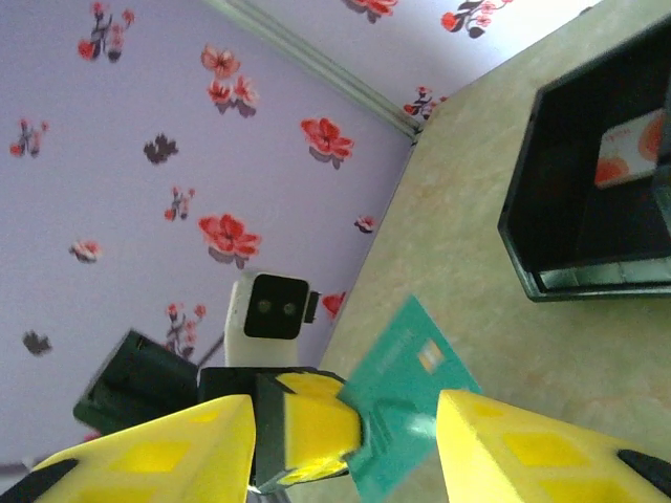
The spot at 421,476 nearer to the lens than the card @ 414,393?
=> No
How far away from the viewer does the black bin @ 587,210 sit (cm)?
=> The depth is 33.9 cm.
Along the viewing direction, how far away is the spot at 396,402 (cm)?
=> It's 17.4 cm away.
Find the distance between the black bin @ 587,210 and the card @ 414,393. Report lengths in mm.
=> Straight line: 264 mm.
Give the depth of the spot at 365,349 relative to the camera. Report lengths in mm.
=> That's 572 mm.
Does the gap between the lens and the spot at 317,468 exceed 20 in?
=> No
